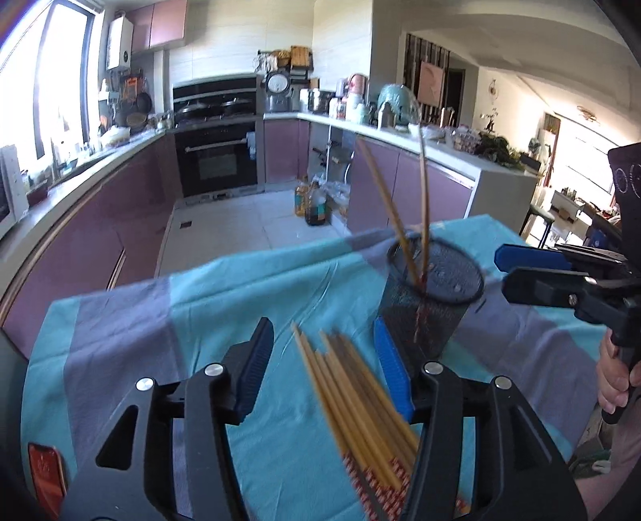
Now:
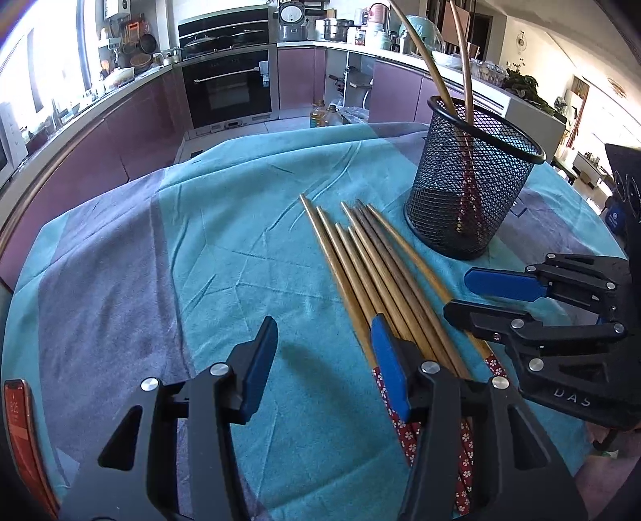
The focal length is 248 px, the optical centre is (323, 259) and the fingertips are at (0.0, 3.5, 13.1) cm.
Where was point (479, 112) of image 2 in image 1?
[435, 244]
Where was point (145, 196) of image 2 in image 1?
[158, 311]
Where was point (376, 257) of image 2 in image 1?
[346, 379]
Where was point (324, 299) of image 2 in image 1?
[310, 407]
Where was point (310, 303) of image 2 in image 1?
[300, 411]
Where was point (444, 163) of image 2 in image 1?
[405, 288]
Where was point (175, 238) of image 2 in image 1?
[193, 353]
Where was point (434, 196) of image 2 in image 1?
[398, 312]
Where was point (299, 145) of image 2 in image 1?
[289, 266]
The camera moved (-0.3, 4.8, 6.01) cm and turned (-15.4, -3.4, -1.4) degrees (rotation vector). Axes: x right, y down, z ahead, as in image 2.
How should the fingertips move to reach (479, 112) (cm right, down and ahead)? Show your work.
In image 1: (435, 244)
Lens distortion: too large to triangulate
Estimated depth: about 14.0 cm
Right of the camera: about 12.4 cm
Down from the camera: about -11.6 cm
From the fingertips = (right, down, depth) - fingertips = (12.4, -11.6, 14.0) - (0.0, 3.5, 13.1) = (12.4, -15.1, 0.9) cm
Would closing now pinch that exact spot? no
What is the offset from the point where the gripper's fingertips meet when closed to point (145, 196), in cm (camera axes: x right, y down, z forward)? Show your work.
In image 1: (158, 311)
Lens distortion: too large to triangulate
Estimated depth: about 18.7 cm
Right of the camera: about -17.1 cm
Down from the camera: about -6.0 cm
From the fingertips = (right, down, depth) - fingertips = (-17.1, -6.0, 18.7) - (0.0, 3.5, 13.1) = (-17.1, -9.5, 5.6) cm
Would closing now pinch that exact spot? no
